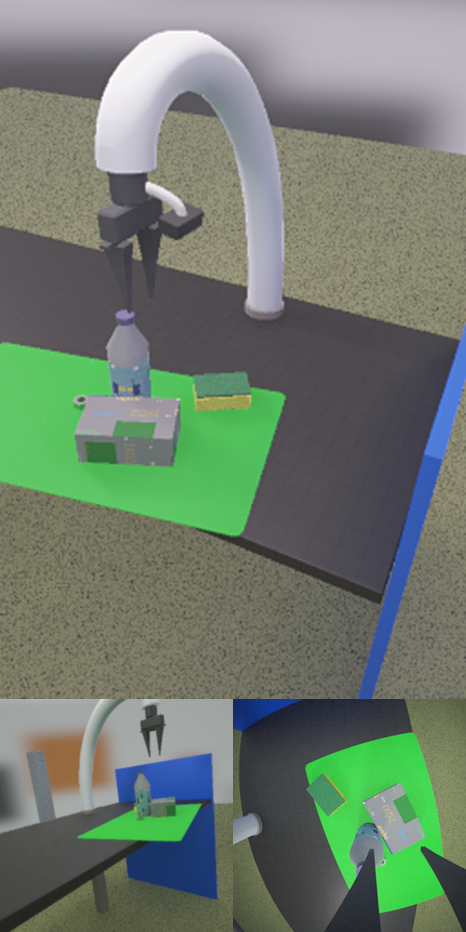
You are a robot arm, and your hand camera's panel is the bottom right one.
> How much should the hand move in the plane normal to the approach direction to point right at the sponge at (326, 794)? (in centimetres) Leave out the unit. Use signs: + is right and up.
(-14.4, +4.6)
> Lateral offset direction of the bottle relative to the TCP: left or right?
left
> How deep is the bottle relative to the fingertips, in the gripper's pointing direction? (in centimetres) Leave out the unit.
10.9
